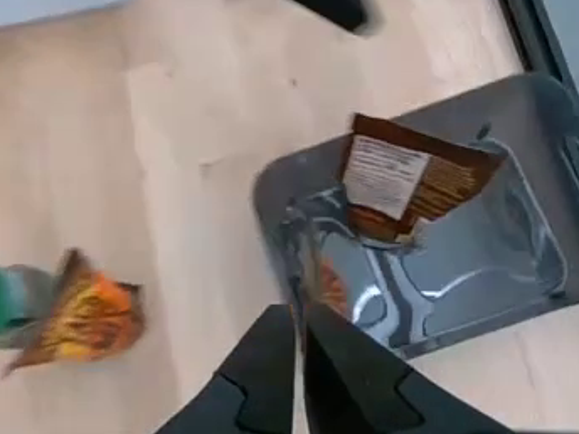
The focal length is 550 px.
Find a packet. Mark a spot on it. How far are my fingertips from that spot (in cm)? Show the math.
Where the fingertips would meet: pixel (294, 324), depth ≈ 10.9 cm
Packet: pixel (413, 174), depth ≈ 30.8 cm
Ahead = object depth - fingertip depth = 30.8 - 10.9 = 19.9 cm
Right of the fingertips ≈ 8.7 cm
Down from the fingertips ≈ -5.1 cm
Distance = sqrt(ahead^2 + right^2 + down^2) = sqrt(19.9^2 + 8.7^2 + (-5.1)^2) = 22.3 cm
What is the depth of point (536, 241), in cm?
37.5
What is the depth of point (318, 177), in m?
0.33
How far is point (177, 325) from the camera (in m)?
0.40
